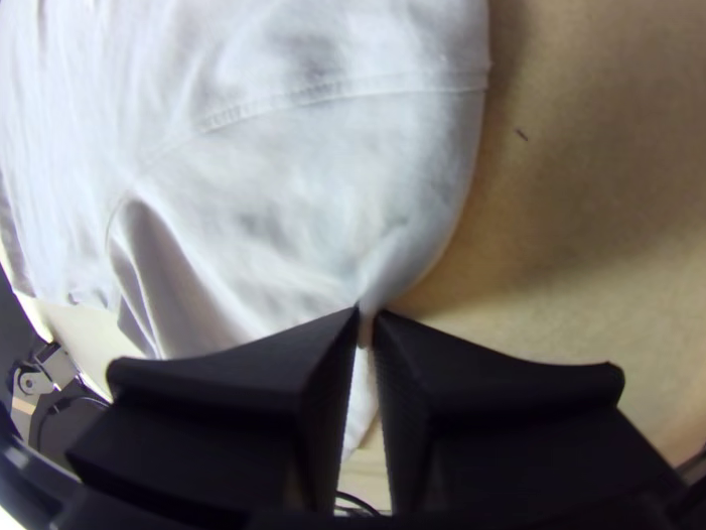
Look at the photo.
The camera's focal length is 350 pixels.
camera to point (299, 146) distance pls That's 0.089m.
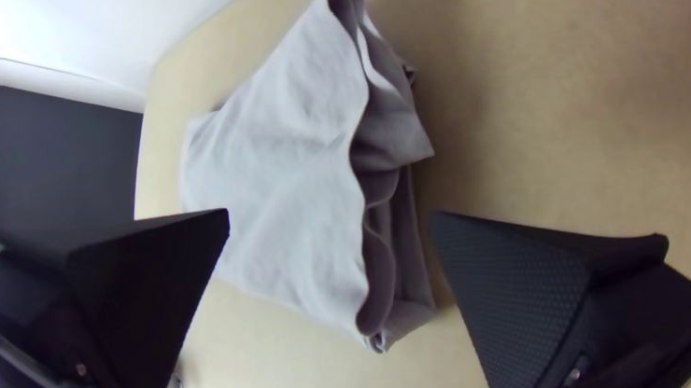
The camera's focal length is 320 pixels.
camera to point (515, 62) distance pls That's 0.153m.
